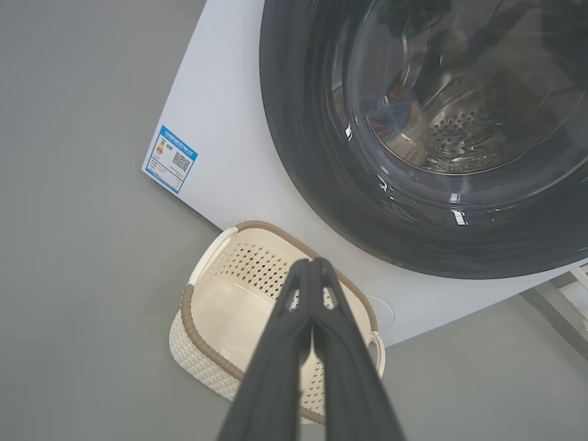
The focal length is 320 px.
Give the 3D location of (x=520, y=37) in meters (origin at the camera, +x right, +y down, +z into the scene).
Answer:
(0.227, -0.183, 0.290)

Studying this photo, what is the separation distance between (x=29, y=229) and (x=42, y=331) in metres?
0.14

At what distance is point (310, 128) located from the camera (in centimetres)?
37.6

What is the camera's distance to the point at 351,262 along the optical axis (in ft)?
1.71

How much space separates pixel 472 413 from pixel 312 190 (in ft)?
2.21

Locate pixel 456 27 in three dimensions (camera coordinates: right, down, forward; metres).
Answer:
(0.169, -0.201, 0.309)

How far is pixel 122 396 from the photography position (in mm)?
394

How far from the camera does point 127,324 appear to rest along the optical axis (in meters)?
0.44

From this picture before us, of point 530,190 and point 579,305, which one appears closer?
point 530,190

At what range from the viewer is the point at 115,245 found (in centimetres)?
48.9

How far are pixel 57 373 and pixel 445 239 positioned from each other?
48.1 cm

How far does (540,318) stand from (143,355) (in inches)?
56.88

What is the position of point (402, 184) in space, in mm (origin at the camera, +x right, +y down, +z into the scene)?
(147, -48, 419)

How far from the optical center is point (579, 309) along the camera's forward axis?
133.4cm

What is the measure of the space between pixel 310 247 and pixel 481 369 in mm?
636

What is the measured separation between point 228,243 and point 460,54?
367mm

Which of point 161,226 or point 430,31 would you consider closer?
point 430,31

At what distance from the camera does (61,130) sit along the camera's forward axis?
53.9 cm

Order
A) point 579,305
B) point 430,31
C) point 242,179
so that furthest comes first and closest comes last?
point 579,305
point 242,179
point 430,31

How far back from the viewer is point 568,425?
34.80 inches

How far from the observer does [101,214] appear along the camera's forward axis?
500 mm

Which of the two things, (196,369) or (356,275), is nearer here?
(196,369)

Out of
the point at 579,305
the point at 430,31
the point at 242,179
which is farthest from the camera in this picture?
the point at 579,305
